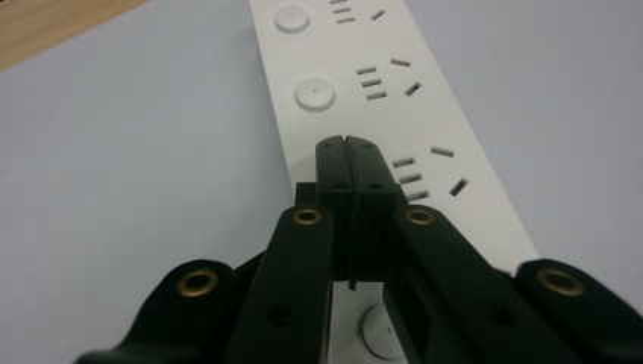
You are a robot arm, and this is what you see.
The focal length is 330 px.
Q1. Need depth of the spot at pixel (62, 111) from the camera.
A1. 167 mm

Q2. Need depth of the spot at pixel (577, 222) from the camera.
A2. 134 mm

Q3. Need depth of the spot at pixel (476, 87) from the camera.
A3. 166 mm

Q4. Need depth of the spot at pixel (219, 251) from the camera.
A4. 133 mm

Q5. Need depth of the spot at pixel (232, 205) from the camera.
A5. 142 mm

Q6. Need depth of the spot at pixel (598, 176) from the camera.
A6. 142 mm

